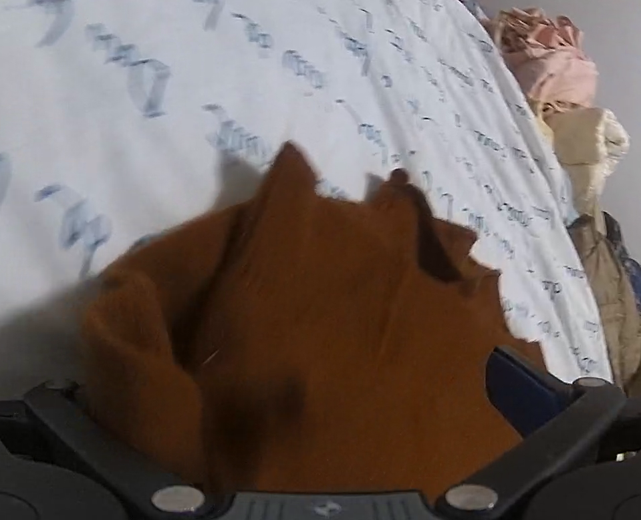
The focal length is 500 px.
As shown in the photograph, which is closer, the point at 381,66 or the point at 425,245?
the point at 425,245

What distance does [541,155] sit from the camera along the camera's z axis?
0.697 metres

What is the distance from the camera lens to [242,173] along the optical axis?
0.624 feet

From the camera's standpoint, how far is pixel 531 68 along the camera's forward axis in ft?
3.150

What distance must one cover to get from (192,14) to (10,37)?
9.1cm

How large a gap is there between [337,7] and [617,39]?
7.125 feet

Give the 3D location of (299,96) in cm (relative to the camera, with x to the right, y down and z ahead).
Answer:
(-1.1, -8.2, 24.1)

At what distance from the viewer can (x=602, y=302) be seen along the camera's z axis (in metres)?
0.671

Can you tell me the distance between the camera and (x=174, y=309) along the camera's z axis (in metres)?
0.138

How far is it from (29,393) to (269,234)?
9.9 centimetres

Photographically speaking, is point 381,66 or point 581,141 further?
point 581,141

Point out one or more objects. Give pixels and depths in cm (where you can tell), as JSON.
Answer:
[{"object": "small brown knitted garment", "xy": [326, 323]}, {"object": "white bed sheet", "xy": [65, 23], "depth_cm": 13.4}]

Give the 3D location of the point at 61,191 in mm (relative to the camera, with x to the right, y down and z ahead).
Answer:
(-72, -18, 124)

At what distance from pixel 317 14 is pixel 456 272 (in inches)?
7.11

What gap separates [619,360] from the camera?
688 millimetres

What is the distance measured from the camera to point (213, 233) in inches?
6.11

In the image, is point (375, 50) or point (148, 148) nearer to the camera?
point (148, 148)

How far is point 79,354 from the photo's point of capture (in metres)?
0.117
